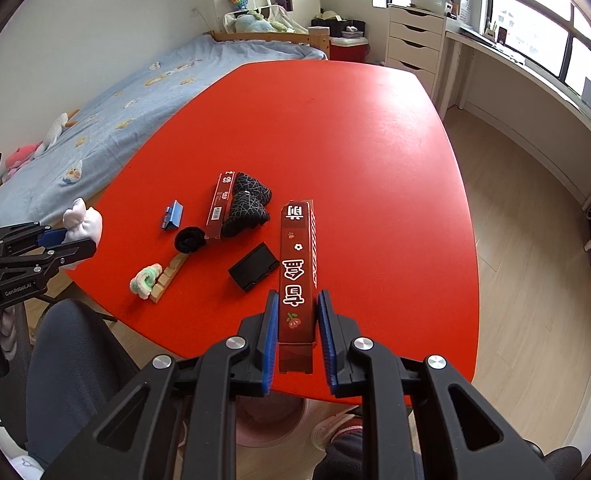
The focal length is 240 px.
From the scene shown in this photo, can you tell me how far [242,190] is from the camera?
0.221 metres

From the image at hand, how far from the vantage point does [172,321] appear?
0.625 ft

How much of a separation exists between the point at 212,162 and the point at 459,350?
0.358 meters

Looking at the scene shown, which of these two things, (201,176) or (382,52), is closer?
(201,176)

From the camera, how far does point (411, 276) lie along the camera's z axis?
0.197m

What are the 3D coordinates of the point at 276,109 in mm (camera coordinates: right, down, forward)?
(-33, -228, 378)

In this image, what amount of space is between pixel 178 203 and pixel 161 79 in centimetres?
117.3

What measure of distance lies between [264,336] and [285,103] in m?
0.420

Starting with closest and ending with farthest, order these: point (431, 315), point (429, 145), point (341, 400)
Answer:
point (341, 400), point (431, 315), point (429, 145)

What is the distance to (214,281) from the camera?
0.692 ft

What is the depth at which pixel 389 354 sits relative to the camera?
0.071 metres

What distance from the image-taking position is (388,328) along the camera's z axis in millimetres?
175

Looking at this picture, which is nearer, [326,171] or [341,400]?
[341,400]

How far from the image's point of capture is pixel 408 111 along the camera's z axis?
358 millimetres

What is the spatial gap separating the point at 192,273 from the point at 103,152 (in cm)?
60.8

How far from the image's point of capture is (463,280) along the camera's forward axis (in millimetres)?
187

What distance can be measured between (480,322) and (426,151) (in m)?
0.636

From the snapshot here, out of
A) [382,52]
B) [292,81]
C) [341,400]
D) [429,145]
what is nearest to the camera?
[341,400]

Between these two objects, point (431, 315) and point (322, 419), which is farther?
point (322, 419)

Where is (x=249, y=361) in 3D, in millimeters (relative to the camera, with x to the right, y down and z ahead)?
(-16, 41, 74)

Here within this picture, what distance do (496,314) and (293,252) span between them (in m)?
0.857

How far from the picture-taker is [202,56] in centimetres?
104.1

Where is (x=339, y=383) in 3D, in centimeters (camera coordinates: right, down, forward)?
(1.4, 4.4, 6.5)
